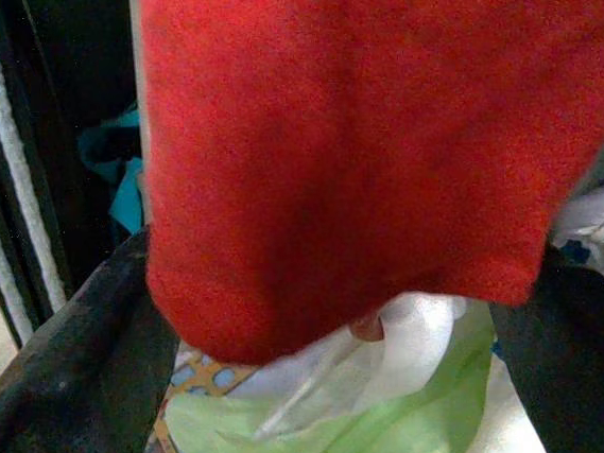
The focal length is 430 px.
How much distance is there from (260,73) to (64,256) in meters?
0.412

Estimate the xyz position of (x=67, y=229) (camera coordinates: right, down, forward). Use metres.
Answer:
(-0.225, 0.003, 0.415)

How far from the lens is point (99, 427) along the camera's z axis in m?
0.062

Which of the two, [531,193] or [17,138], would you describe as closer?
[531,193]

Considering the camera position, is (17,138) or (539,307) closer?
(539,307)

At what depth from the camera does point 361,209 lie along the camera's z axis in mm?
63

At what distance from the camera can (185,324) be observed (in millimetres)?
61

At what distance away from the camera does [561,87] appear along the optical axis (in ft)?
0.204

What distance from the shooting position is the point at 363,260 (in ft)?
0.217

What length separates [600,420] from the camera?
64 mm

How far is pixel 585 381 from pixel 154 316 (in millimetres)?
69

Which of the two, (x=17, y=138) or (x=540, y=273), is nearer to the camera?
(x=540, y=273)

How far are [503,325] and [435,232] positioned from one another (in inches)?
1.37

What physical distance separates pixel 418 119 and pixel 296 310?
3.2 centimetres

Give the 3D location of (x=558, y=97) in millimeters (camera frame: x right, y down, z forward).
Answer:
(37, -19, 63)

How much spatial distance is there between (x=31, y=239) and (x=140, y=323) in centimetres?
35.6

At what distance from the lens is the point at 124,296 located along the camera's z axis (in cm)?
6.9

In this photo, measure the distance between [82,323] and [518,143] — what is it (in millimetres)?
69

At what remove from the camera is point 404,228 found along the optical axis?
2.58 inches

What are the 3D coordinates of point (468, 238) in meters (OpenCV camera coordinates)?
(0.026, 0.002, 0.068)

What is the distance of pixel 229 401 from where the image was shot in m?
0.367
